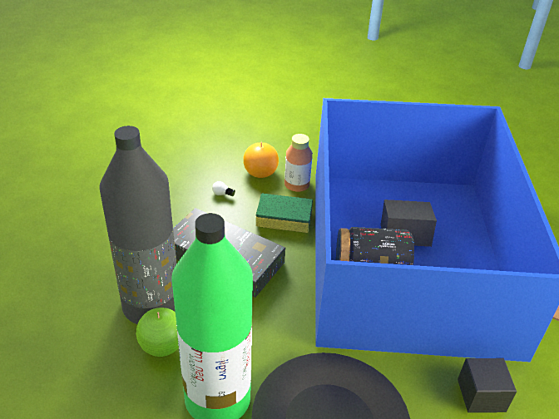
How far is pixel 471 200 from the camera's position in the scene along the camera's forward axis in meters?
1.161

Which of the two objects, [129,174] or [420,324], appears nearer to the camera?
[129,174]

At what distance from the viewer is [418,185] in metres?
1.189

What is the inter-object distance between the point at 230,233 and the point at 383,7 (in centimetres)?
106.9

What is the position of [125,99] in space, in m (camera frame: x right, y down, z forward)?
(-0.345, -0.247, 1.391)

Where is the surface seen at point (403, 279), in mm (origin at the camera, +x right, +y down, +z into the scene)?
(157, 89, 804)

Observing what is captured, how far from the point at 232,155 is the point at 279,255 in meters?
0.324

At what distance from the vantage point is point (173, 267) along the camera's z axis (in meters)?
0.880

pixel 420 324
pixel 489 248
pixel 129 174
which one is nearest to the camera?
pixel 129 174

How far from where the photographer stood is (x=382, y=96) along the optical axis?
1439 mm

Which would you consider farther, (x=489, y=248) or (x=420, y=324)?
(x=489, y=248)

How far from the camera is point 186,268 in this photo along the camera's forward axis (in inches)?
25.62

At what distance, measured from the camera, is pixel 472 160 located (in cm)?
116.0

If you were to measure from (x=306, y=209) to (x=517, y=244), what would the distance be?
13.34 inches

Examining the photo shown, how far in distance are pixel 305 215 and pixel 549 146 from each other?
22.54 inches

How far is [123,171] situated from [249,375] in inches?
11.63

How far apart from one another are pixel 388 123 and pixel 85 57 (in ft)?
2.698

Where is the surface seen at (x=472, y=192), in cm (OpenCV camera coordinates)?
(35.6, -3.1, 118.0)

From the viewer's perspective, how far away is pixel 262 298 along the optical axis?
3.168 feet

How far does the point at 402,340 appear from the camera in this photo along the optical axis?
0.883m

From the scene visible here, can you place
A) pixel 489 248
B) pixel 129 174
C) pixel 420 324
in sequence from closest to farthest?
pixel 129 174 < pixel 420 324 < pixel 489 248

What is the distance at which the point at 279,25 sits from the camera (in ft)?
5.592
